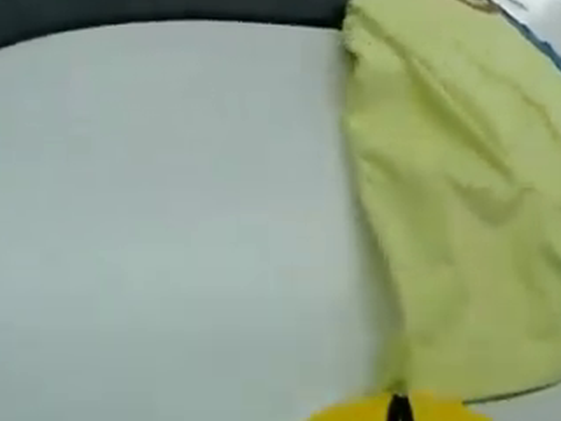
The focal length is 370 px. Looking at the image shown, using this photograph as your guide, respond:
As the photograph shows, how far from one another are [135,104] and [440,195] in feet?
0.51

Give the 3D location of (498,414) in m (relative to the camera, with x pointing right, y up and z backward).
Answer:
(0.088, -0.089, -0.120)

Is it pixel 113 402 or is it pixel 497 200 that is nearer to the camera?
pixel 113 402

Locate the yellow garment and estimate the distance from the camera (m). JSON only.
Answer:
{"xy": [495, 197], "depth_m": 0.176}

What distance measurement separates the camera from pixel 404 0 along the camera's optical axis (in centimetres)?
28.0

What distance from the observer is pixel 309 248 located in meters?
0.15

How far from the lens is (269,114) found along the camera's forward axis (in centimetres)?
17.8

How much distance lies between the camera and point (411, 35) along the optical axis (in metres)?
0.24

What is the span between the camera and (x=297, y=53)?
208 millimetres

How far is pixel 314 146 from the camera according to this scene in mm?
173

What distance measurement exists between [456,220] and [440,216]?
0.01 metres

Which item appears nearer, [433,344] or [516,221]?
[433,344]

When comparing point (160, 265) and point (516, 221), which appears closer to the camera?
point (160, 265)

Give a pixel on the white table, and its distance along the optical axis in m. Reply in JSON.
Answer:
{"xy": [83, 232], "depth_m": 0.130}

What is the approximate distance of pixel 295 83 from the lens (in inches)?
7.64

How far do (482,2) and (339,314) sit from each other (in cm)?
43.2

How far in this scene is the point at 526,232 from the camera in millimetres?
173

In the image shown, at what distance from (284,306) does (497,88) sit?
23.9 cm

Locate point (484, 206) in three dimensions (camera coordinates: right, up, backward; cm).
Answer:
(10.7, 0.4, -17.3)
